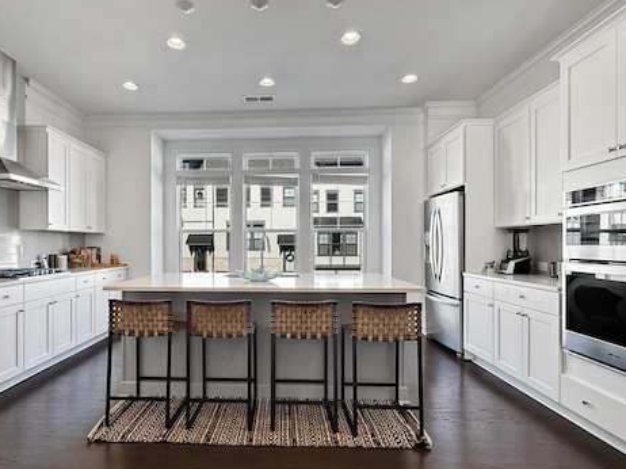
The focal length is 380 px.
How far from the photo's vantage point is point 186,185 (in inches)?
230

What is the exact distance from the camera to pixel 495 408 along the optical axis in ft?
10.0

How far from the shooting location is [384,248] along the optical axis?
5758mm

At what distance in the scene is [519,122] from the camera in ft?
13.1

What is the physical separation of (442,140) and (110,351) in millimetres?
4306

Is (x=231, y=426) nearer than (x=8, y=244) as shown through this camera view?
Yes

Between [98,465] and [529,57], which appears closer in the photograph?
[98,465]

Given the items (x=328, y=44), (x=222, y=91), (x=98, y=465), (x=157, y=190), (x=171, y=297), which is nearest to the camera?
(x=98, y=465)

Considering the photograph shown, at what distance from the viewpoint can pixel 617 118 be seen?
2505 mm

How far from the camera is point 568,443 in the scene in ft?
8.42

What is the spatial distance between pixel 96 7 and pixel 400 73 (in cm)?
299

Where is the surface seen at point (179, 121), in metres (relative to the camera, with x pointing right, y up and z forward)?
(-1.92, 1.60, 5.31)

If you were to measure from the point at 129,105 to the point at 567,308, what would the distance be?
5.14 m

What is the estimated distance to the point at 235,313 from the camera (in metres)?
2.52

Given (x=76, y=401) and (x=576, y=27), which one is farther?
(x=576, y=27)

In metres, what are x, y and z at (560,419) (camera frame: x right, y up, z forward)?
(1.72, -1.32, 2.92)

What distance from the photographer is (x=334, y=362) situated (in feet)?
9.28

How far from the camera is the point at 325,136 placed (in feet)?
19.1

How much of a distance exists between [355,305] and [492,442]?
3.90ft

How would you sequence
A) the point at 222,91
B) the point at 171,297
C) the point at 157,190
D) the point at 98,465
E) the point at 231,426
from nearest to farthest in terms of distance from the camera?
the point at 98,465, the point at 231,426, the point at 171,297, the point at 222,91, the point at 157,190

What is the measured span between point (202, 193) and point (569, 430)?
198 inches

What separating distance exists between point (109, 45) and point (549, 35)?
397cm

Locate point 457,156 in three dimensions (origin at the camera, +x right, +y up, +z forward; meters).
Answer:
(1.56, 0.86, 4.56)
